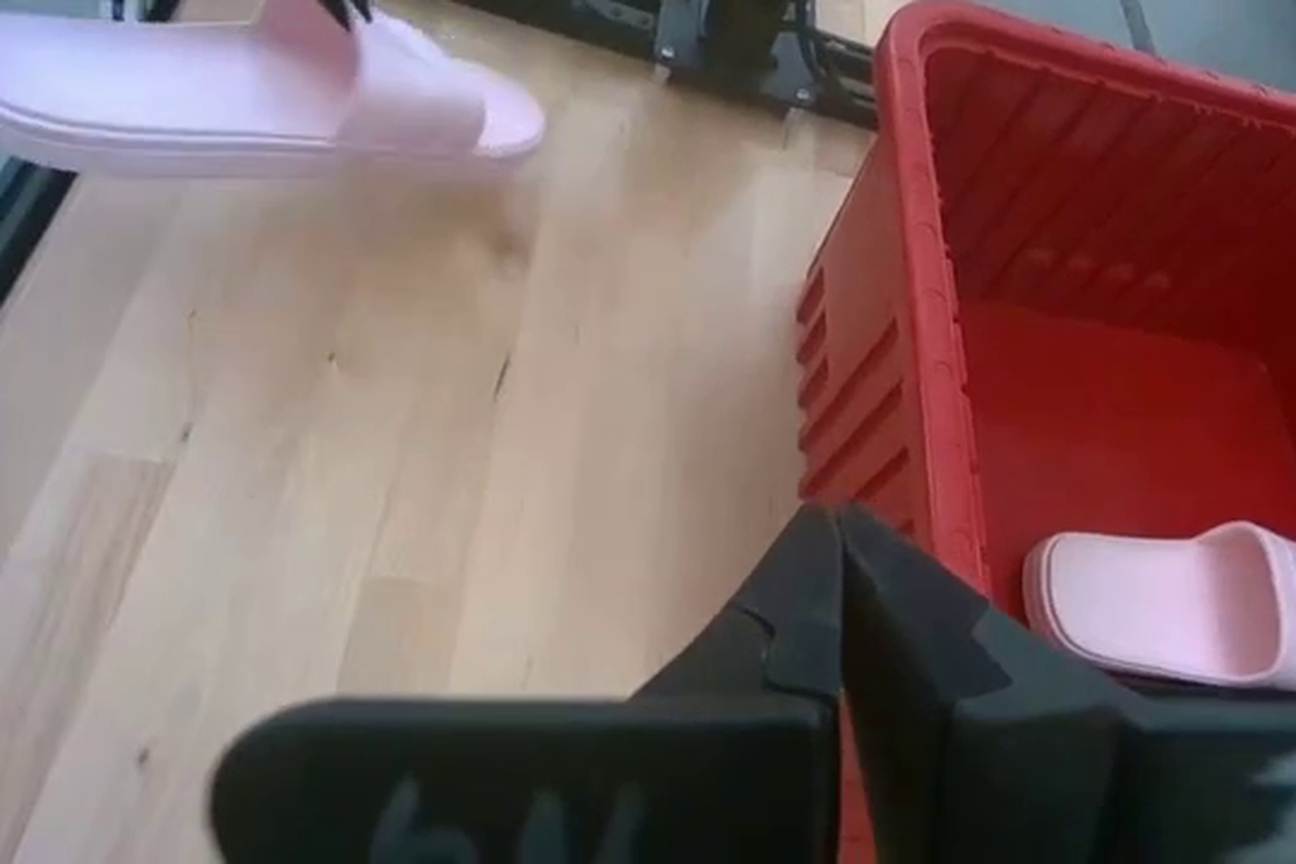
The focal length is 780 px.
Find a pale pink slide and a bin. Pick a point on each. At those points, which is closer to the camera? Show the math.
Pale pink slide: pixel (1225, 610), depth ≈ 47.2 cm
Bin: pixel (1160, 313), depth ≈ 58.3 cm
Comparison: 47.2 < 58.3
Closer to the camera: pale pink slide
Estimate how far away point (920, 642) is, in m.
0.071
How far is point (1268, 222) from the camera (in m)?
0.495
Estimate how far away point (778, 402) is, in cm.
49.7
